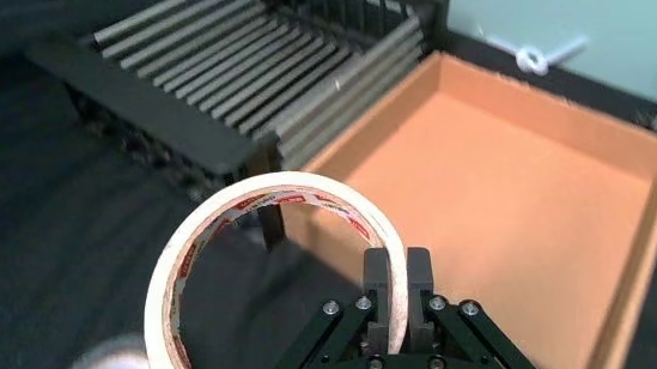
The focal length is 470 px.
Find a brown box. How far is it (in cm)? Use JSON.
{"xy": [521, 170], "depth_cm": 35.9}
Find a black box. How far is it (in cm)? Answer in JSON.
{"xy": [239, 68], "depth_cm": 44.5}
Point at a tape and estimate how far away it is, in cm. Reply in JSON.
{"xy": [268, 271], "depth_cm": 29.6}
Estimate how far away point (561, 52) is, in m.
0.445
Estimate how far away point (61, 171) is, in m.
0.361
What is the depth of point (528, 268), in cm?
29.5
